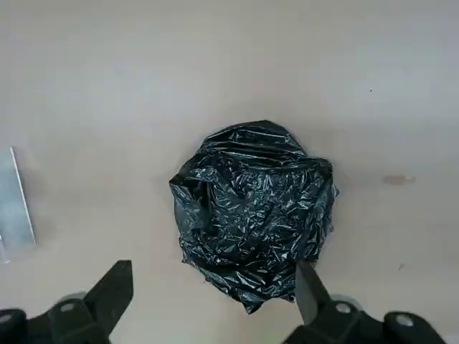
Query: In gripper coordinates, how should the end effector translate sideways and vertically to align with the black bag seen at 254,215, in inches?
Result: To line the gripper up with the black bag seen at 254,215 in its own frame, it should move 2.1 in to the right and 3.5 in down.
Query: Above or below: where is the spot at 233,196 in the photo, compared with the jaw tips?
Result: The spot at 233,196 appears above the jaw tips in the photo.
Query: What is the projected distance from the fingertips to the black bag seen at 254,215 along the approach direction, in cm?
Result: The black bag seen at 254,215 is 43.6 cm ahead.
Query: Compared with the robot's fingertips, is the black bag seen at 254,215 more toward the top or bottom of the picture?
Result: The black bag seen at 254,215 is closer to the top edge than the robot's fingertips.
